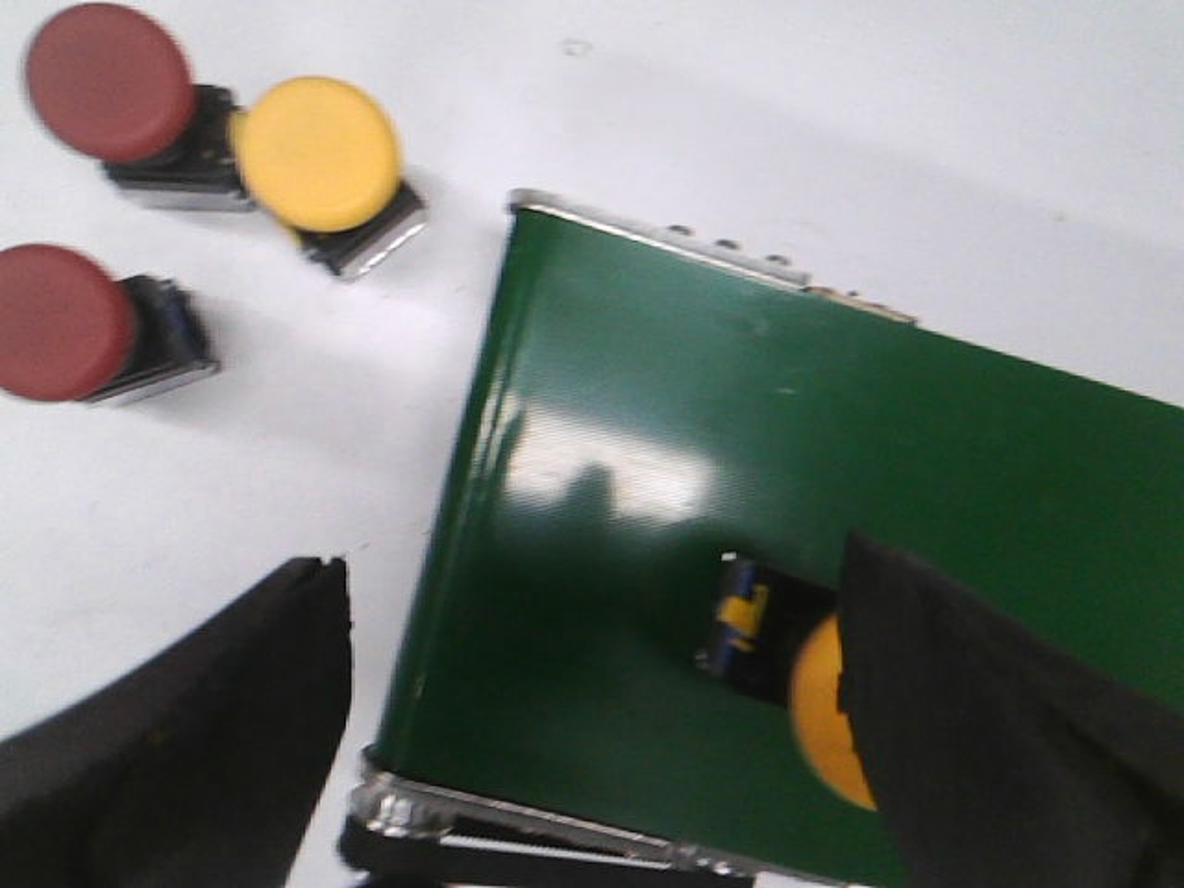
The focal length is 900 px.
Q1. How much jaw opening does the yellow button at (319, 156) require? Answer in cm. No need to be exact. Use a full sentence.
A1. The yellow button at (319, 156) has a width of 4 cm.

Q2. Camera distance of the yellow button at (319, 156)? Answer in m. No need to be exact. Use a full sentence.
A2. Relative to the camera, the yellow button at (319, 156) sits at a depth of 0.22 m.

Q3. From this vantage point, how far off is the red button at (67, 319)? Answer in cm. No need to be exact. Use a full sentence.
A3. The red button at (67, 319) lies at roughly 21 cm from the camera.

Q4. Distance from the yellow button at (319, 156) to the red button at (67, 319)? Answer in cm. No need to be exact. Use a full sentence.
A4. The estimated distance from the yellow button at (319, 156) to the red button at (67, 319) is 7 cm.

